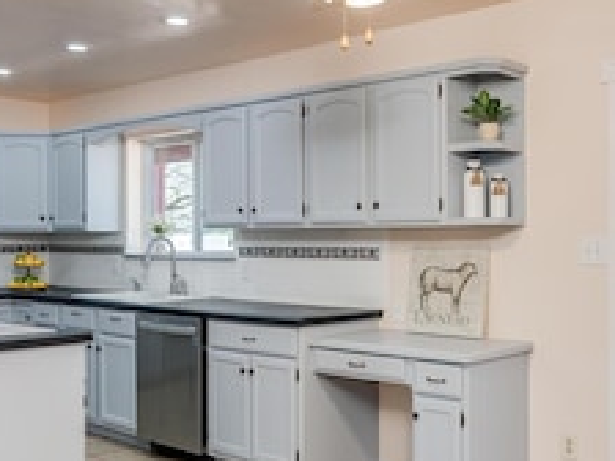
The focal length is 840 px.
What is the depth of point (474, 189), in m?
4.047
